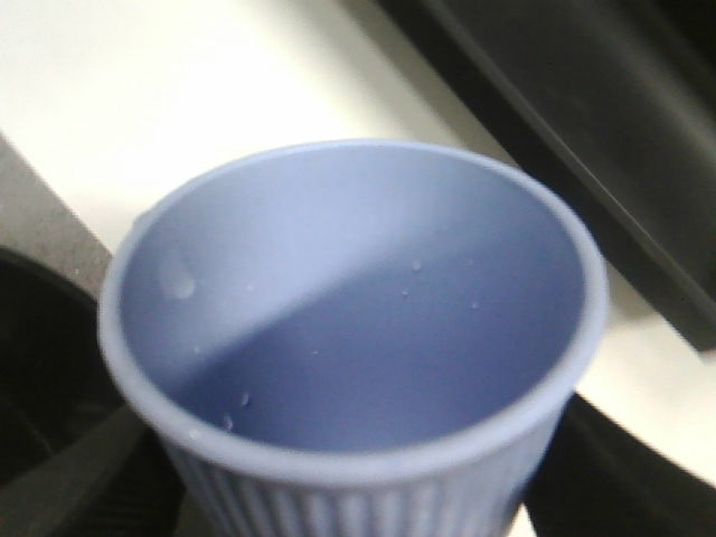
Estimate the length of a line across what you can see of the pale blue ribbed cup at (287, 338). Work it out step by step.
Real size: about 6.8 cm
Edge pixels: (101, 338), (599, 338)
Size in the image = 599 - 101 = 498 px
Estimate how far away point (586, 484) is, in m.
0.083
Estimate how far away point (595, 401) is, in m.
0.404
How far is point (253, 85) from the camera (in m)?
0.393
